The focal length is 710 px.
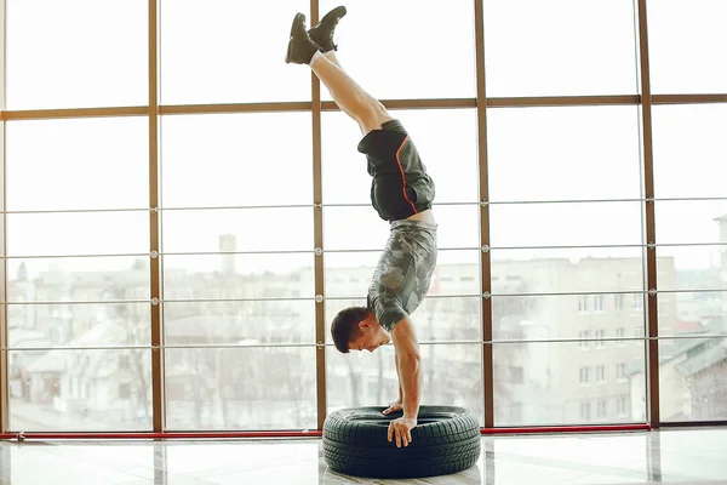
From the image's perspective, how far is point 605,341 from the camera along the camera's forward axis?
4543 millimetres

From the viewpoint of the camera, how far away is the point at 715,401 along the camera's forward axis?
453 cm

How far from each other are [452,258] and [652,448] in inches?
61.9

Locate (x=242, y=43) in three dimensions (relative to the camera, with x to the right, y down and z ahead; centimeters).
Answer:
(-79, -130, 466)

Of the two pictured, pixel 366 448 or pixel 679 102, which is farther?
pixel 679 102

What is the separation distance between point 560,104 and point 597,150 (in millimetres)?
400

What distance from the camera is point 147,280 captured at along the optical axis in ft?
15.1

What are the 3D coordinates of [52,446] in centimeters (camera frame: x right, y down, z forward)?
(-186, 122, 428)

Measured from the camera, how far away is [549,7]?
4.64 metres

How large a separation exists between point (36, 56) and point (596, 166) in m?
3.74

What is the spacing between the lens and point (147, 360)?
458 cm

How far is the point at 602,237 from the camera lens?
15.0 feet

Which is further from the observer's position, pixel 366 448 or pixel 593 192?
pixel 593 192

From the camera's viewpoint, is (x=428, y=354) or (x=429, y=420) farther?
(x=428, y=354)

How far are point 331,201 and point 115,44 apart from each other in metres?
1.76

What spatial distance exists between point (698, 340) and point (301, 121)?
9.49 ft

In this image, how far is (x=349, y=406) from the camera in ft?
14.9

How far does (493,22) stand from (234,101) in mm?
1745

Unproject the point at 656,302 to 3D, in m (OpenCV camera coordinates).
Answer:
(1.81, 0.37, 4.43)

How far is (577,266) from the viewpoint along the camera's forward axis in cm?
454

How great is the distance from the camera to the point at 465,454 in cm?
345
